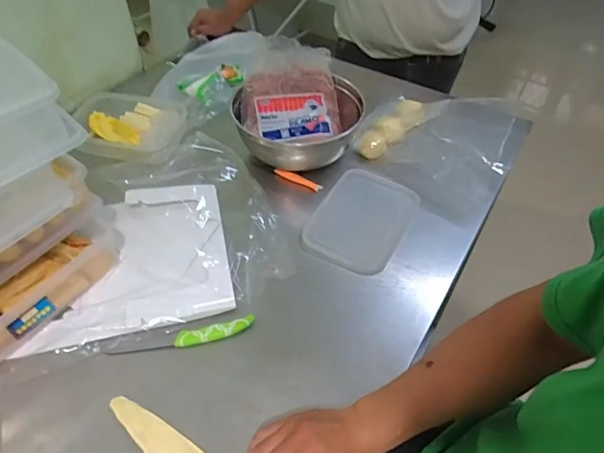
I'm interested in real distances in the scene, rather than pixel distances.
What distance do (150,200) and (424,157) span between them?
488 millimetres

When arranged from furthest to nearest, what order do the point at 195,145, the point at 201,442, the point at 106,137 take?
the point at 106,137 → the point at 195,145 → the point at 201,442

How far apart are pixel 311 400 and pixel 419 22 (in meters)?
0.959

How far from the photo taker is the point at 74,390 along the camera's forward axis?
1.759 ft

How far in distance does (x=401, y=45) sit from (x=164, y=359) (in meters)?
1.009

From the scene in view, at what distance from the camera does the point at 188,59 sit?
3.172 feet

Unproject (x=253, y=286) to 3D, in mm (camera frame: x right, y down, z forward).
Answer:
(-65, 79, 589)

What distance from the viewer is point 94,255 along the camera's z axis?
0.640 m

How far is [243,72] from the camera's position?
102.8cm

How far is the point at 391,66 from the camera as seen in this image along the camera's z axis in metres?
1.281

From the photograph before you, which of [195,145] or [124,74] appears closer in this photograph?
[195,145]

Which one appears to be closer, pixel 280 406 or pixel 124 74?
pixel 280 406

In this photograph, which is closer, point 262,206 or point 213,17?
point 262,206

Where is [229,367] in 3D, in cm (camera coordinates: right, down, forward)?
(-9.0, 17.5, 55.3)

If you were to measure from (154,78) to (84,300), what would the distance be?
69.7cm

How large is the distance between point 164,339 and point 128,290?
9.9 cm

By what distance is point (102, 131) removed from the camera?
872mm

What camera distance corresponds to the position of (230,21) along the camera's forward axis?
3.957ft

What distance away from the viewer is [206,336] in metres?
0.571

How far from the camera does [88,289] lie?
623 millimetres

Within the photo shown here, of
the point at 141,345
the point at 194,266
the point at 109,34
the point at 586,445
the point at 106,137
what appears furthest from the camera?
the point at 109,34

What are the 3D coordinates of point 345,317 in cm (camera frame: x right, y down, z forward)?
(5.9, 12.4, 60.5)

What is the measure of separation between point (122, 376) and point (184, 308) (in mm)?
109
